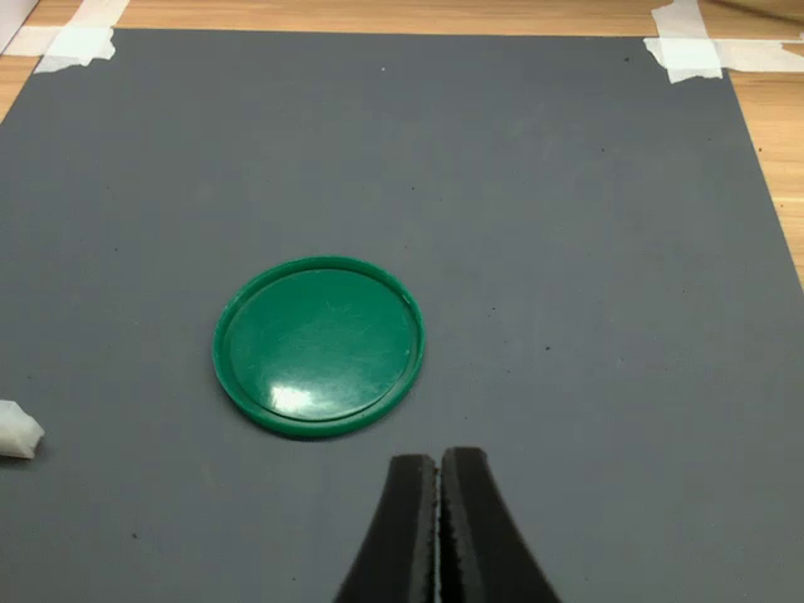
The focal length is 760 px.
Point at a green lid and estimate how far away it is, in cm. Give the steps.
Pixel: (319, 342)
Opposite edges: (216, 372), (421, 321)
Span in the image = √((421 − 216)² + (372 − 321)²) = 211 px
Actual span ≈ 8.6 cm
Distance = focal length × actual span ÷ span in the image = 760 × 8.6 ÷ 211 = 31.0 cm
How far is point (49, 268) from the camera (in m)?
0.354
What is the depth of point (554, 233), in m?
0.353
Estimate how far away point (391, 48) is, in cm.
44.9
